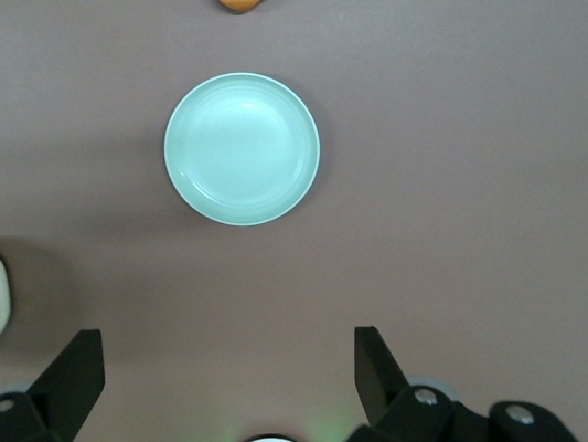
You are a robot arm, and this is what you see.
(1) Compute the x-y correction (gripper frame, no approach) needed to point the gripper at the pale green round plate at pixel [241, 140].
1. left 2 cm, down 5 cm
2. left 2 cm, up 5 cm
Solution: 2
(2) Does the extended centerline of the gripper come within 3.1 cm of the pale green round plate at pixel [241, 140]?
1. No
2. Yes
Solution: 1
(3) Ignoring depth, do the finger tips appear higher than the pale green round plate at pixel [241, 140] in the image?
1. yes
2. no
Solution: 2
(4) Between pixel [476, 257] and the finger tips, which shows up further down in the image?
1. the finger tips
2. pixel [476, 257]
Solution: 1
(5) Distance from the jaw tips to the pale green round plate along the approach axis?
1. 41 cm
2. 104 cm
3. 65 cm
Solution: 1
